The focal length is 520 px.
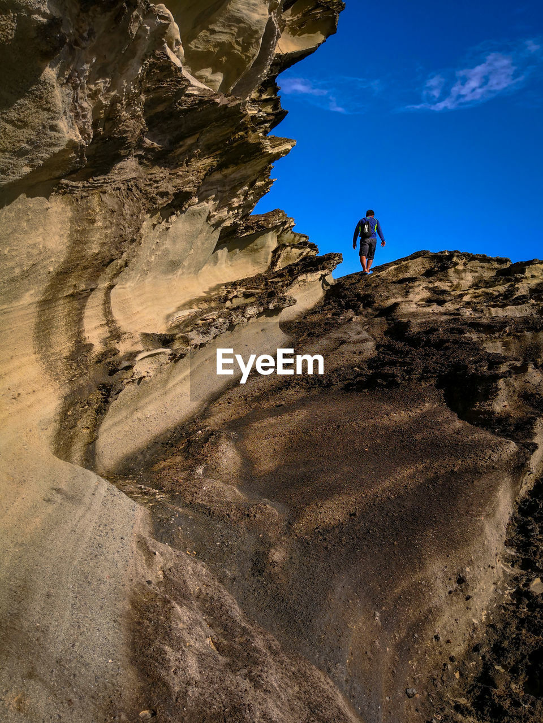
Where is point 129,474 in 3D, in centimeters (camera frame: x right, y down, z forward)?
(-175, 139, 638)

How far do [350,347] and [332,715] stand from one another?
21.0 feet

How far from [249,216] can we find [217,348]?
3290 millimetres

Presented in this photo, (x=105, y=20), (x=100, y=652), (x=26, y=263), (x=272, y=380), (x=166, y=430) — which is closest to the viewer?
(x=100, y=652)

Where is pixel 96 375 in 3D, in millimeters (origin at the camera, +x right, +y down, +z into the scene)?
(-2196, 174, 6477)

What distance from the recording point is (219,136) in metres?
7.27

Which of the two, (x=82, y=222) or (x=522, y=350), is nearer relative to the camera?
(x=82, y=222)

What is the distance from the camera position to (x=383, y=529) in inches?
213

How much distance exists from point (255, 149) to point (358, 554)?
249 inches

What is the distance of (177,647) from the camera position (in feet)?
11.7

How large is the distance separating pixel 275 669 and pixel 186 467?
9.70 ft

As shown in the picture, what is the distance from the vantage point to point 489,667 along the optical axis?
4.46 meters

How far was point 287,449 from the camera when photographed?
22.6 ft

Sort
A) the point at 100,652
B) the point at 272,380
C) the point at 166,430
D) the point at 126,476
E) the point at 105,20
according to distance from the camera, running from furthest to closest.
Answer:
the point at 272,380 → the point at 166,430 → the point at 126,476 → the point at 105,20 → the point at 100,652

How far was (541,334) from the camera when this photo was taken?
341 inches

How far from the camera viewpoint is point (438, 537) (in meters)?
5.21

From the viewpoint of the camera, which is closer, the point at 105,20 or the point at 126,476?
the point at 105,20

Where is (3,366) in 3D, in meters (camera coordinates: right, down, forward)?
(-2.80, 0.06, 5.40)

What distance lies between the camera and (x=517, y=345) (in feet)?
28.2

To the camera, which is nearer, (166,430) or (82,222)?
(82,222)

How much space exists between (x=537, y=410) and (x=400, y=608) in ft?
12.0

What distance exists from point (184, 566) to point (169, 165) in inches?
195

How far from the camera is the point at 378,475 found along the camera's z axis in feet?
20.1
